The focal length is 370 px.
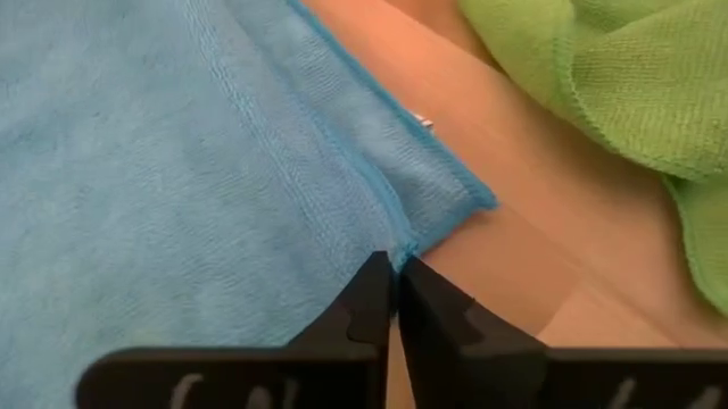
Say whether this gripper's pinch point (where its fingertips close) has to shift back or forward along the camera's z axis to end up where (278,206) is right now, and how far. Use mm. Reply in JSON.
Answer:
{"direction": "forward", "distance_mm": 27}

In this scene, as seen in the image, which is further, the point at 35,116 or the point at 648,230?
the point at 35,116

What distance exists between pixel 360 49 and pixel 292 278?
4.18 inches

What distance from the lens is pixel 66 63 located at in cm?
17.3

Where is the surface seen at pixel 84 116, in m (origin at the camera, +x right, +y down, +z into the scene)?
(-0.124, -0.040, 0.162)

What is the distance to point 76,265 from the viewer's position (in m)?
0.138

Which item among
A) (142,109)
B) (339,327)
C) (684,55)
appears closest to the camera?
(339,327)

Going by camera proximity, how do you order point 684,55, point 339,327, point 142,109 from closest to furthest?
point 339,327 → point 684,55 → point 142,109

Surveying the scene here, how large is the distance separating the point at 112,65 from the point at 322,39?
100 millimetres

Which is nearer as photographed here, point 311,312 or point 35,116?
point 311,312

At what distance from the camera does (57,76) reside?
0.562ft

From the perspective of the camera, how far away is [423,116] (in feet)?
0.485

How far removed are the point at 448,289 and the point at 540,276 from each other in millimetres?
57

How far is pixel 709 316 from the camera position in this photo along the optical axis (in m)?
0.109

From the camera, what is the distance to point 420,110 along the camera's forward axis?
0.490 feet

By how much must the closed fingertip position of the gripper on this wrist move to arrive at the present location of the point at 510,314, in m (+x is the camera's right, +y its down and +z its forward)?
(0.035, 0.015, 0.005)

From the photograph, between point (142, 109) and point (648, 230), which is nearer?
point (648, 230)

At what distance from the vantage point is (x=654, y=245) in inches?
4.67

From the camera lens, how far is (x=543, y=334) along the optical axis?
0.111m

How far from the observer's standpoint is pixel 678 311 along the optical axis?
0.362ft

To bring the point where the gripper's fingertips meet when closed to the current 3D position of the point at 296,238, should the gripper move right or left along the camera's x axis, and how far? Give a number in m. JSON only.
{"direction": "left", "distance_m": 0.034}

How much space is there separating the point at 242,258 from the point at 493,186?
0.093 meters

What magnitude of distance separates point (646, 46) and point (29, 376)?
235 millimetres

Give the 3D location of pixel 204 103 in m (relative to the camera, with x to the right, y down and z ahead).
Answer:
(-0.067, -0.043, 0.154)

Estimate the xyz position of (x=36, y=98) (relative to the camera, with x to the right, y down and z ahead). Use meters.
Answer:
(-0.151, -0.049, 0.168)

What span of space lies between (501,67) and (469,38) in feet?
0.070

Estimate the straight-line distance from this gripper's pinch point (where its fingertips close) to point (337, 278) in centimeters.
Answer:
2.5
